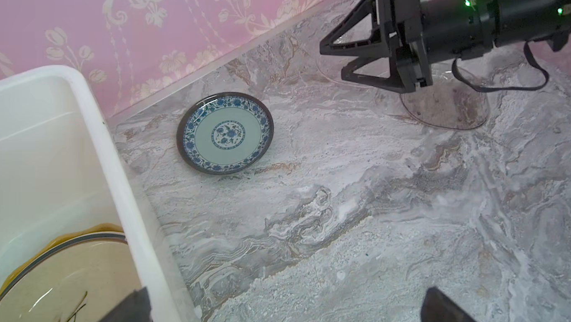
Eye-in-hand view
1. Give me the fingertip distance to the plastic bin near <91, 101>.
about 10.1 inches
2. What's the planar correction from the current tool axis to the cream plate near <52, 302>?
9.0 inches to the left, 6.5 inches down
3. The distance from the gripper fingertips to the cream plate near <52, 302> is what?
about 12.0 inches
